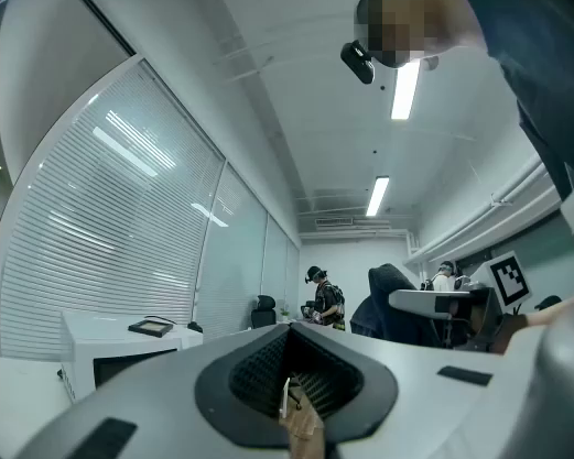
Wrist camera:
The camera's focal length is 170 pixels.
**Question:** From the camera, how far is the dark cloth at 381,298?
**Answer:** Approximately 18.6cm

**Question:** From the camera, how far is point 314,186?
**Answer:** Approximately 314.1cm

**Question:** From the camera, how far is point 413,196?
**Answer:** Approximately 294.9cm

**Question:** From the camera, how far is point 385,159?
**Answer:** Approximately 233.3cm

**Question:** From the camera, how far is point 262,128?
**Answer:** Approximately 221.3cm

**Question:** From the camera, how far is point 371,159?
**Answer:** Approximately 238.9cm

